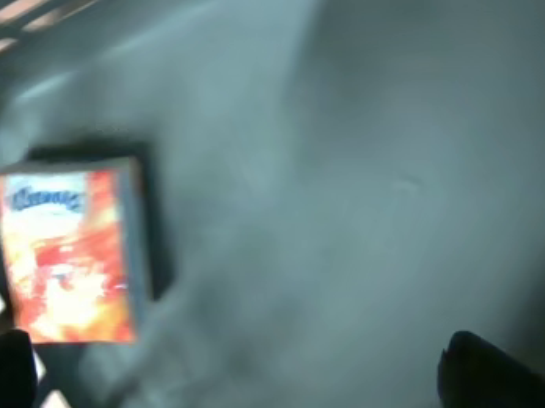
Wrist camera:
If I'm looking through this camera, how far away is the orange box near 65,256?
=> 19.4cm.
What's the distance from my viewpoint to the spot at pixel 424,178?
=> 21.1cm.
is the spot at pixel 99,146 closer than 40cm to the camera
Write 1 for yes and 0 for no.
=> 1
How far does the camera sit from the spot at pixel 52,236?
=> 19.2cm.
Along the viewing direction, how far away is the spot at pixel 449,382?
=> 9.6cm.
Find the distance between the spot at pixel 534,281 and the camera.
=> 22.5cm.
How far apart, point to point, are the orange box near 65,256 and the spot at pixel 534,281?
=> 19.4cm.
